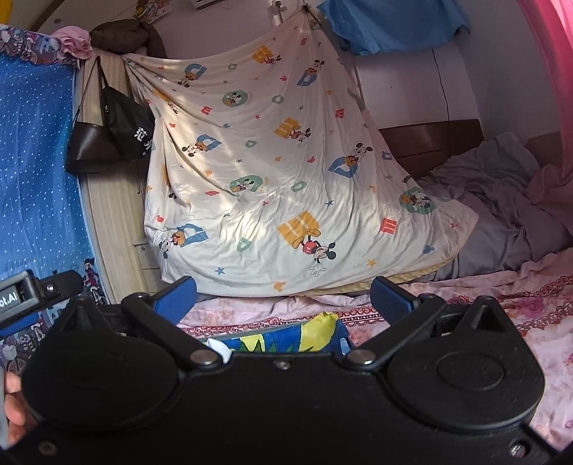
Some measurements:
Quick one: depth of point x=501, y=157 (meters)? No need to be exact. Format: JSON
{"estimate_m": 0.87}
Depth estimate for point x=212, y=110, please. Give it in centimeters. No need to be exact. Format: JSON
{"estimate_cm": 113}
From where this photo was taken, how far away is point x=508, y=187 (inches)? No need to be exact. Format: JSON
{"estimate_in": 31}
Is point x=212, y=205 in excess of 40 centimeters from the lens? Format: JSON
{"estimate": true}
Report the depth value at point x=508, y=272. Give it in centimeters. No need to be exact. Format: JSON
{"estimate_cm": 50}
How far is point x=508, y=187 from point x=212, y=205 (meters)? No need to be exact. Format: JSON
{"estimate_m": 1.14}
